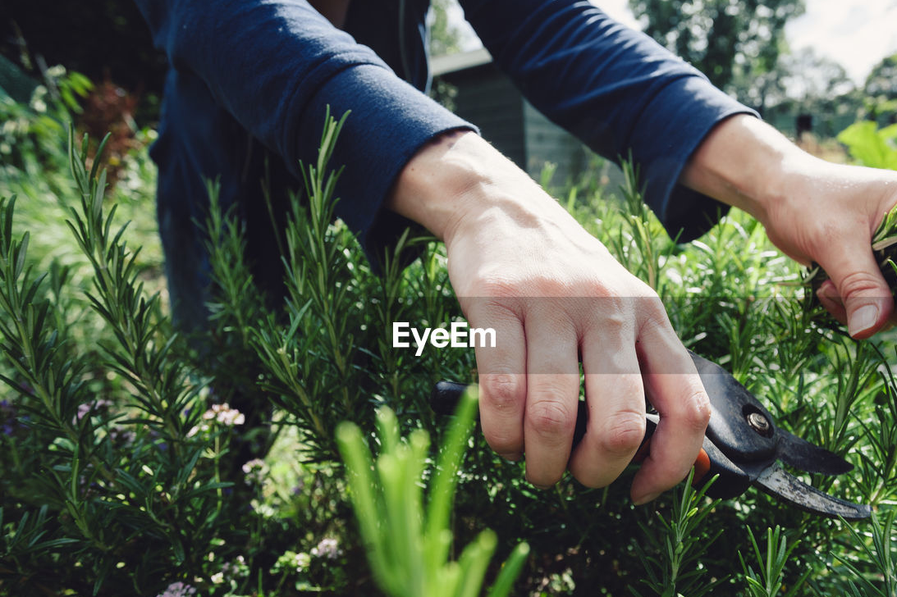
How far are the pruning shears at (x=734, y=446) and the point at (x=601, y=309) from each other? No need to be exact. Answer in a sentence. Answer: My estimate is 0.09 meters.
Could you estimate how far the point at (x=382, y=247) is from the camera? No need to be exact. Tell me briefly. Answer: 0.32 meters, roughly.
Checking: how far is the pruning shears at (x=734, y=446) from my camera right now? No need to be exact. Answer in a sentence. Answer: It's roughly 0.26 meters from the lens.
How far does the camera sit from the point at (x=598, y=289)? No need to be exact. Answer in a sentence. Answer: That's 0.25 meters.
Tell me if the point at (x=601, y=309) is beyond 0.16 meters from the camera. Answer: yes
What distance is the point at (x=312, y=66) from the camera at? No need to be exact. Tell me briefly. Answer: About 0.32 meters from the camera.
